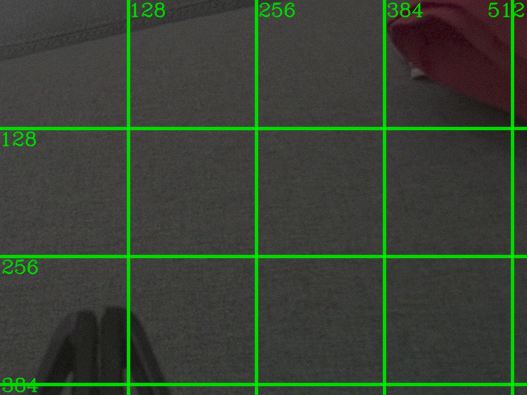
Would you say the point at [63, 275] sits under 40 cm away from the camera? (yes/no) Yes.
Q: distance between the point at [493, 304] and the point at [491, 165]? Approximately 6.6 cm.
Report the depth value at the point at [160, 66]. Approximately 35.2 cm.
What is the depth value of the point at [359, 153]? Approximately 26.1 cm.
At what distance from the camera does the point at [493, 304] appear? Approximately 19.9 cm.
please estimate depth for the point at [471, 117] Approximately 27.6 cm.
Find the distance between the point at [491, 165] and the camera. Approximately 24.9 cm.
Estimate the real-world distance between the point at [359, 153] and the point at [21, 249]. Approximately 13.1 cm.
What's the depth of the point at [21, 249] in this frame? Approximately 22.7 cm.
